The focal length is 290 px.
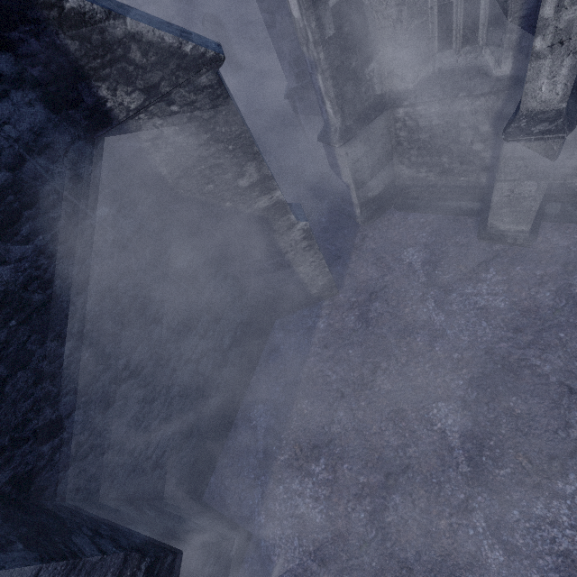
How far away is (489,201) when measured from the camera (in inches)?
234

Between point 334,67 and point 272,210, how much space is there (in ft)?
8.98

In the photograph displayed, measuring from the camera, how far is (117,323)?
375 cm

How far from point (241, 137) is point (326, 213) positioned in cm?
496

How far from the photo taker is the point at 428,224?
666 centimetres

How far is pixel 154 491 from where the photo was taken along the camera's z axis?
4.46 metres

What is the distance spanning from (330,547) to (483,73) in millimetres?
7812

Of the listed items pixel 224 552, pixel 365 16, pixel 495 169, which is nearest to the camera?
pixel 224 552

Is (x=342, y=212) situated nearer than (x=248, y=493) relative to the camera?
No

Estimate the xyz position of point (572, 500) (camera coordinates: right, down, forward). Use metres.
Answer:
(3.52, 2.63, 3.58)

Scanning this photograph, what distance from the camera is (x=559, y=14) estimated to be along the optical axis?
10.1 ft

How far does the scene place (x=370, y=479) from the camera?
14.8ft

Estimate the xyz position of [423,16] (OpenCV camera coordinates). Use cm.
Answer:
(217, -438, 465)

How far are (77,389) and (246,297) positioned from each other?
3.16 meters

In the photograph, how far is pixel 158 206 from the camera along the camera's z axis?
4078 mm

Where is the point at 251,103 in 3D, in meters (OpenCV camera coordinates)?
(-1.56, -7.91, 12.31)

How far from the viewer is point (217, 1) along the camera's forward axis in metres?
9.62

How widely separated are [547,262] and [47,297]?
7560mm

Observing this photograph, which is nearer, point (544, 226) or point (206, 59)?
point (206, 59)

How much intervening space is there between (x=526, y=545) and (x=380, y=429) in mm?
2056

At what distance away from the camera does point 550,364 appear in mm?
4387

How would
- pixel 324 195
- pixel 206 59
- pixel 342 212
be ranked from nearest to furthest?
pixel 206 59 → pixel 342 212 → pixel 324 195

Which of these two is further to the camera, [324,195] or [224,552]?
[324,195]
